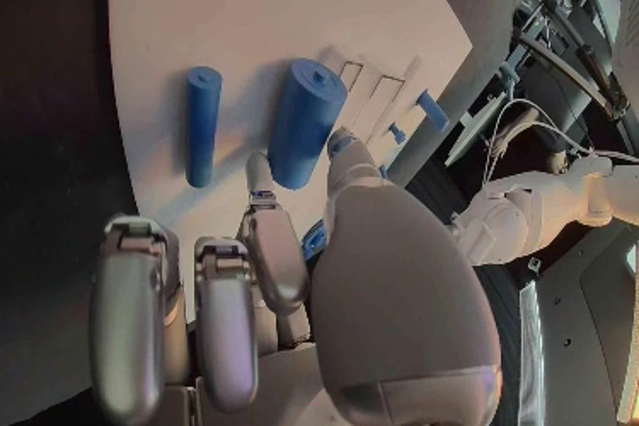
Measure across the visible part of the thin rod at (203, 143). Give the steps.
Actual span ≈ 4.9 cm
Edges: (203, 67), (203, 186)
Apparent span = 186 − 67 = 119 px
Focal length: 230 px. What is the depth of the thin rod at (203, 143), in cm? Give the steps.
Distance from the camera = focal length × actual span / apparent span = 230 × 4.9 / 119 = 9.5 cm
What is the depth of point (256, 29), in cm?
8.9
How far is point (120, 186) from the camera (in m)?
0.094
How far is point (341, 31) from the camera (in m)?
0.118
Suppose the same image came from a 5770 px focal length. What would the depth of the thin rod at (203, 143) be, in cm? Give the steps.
Distance from the camera = focal length × actual span / apparent span = 5770 × 4.9 / 119 = 237.6 cm
